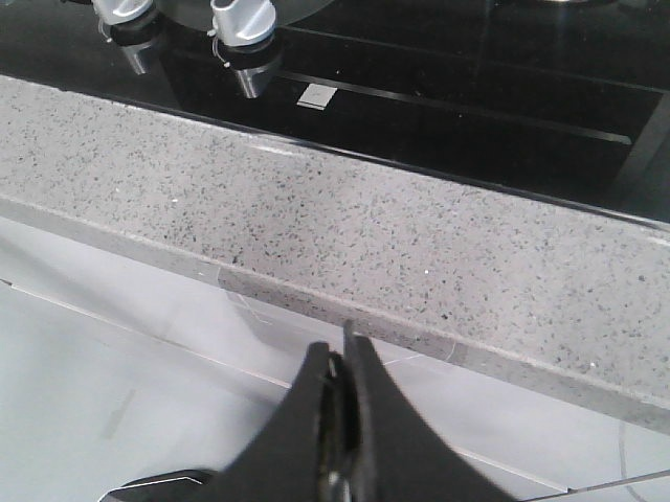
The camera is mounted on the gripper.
From the camera, how far is point [607, 217]? Point [607, 217] sits about 26.1cm away.
At what distance from the camera does point [225, 255] appear? Point [225, 255] sits about 27.7cm away.
From this vantage point, how far off is point [418, 51]? That's 32.7cm.
How far off is point [204, 245] from whoever took this picture? The depth is 28.1cm.
Point [379, 47] is how far from point [525, 98]? Straight line: 9.7cm.
